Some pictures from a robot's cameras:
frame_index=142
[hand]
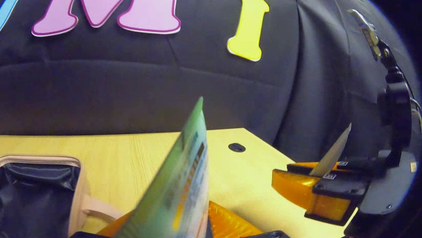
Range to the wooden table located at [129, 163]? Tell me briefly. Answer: Looks like 326 mm.
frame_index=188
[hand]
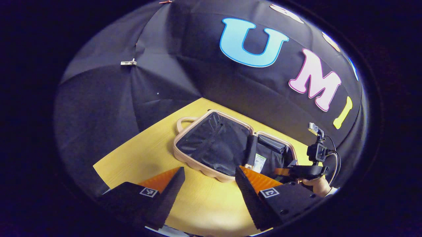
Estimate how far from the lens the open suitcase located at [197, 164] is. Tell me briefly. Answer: Roughly 266 mm from the viewpoint.
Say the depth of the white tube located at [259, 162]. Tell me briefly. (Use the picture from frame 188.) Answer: 337 mm or so.
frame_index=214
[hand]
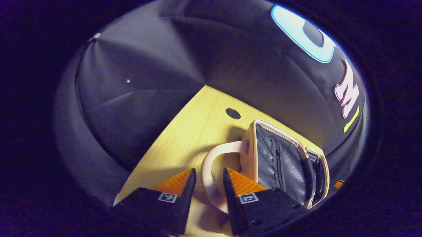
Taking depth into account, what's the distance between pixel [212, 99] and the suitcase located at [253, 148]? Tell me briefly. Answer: Estimated: 235 mm.
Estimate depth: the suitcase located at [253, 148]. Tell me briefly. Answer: Roughly 159 mm.
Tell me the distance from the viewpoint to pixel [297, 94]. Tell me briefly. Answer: 289 mm from the camera.
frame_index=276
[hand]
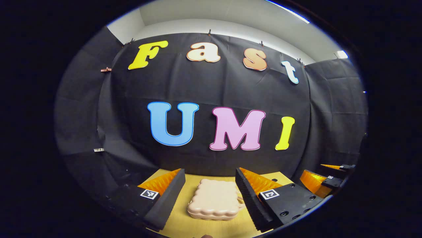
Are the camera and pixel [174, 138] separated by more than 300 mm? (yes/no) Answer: yes
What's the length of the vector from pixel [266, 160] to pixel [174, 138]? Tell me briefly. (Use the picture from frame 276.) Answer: approx 713 mm
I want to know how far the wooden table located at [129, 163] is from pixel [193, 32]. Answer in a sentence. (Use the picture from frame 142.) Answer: It's about 396 mm.
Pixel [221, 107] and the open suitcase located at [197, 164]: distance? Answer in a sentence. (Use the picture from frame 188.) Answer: It comes to 468 mm.
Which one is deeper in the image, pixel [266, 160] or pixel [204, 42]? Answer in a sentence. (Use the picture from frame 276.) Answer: Pixel [266, 160] is further away.
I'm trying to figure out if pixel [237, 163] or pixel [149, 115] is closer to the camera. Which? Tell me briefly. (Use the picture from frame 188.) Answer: Looks like pixel [237, 163].
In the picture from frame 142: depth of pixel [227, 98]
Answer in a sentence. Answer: The depth is 529 mm.
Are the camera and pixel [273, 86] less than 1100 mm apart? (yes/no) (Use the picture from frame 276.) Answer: yes
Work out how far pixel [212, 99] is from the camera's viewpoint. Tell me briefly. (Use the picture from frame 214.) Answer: About 343 mm from the camera.
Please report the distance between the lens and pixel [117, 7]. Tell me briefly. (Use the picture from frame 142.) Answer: 237 mm, roughly.
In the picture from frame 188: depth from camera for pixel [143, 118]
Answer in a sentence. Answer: Its depth is about 570 mm.
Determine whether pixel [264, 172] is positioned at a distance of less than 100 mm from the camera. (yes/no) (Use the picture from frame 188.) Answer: no
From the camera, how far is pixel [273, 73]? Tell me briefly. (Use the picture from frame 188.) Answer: Close to 404 mm.
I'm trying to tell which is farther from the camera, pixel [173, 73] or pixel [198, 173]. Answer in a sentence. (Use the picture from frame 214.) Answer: It's pixel [173, 73].
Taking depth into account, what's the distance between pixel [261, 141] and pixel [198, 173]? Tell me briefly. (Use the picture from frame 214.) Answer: Roughly 148 mm in a straight line.
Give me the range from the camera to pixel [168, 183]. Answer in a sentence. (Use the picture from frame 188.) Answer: Its depth is about 89 mm.
